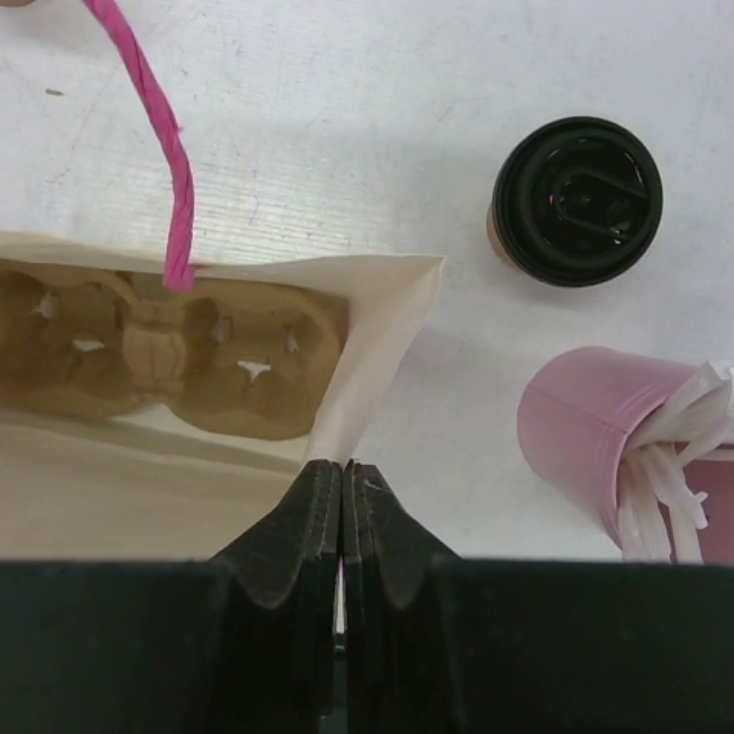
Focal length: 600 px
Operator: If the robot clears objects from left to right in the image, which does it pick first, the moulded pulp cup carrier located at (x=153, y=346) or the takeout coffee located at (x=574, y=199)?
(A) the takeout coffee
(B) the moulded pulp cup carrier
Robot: B
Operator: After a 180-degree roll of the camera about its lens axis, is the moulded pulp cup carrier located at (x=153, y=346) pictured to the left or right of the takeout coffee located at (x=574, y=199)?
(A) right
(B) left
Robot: A
